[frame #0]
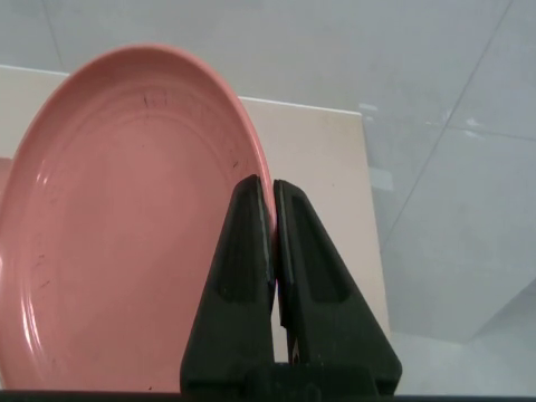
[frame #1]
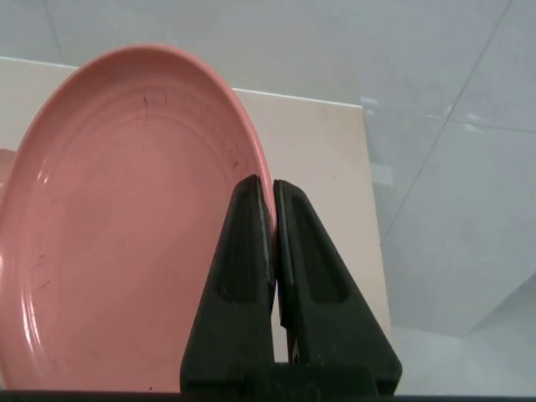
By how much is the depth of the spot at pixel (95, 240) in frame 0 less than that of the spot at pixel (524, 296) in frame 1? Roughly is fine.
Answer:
1319 millimeters
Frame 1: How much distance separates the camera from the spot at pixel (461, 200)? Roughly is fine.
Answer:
879 millimeters
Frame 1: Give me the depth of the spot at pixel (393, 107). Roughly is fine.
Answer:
735 millimeters
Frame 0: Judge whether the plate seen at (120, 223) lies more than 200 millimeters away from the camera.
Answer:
no
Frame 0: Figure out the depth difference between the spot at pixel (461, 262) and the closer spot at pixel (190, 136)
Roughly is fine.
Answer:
870 millimeters
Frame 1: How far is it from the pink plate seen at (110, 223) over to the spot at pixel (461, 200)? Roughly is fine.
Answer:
874 millimeters
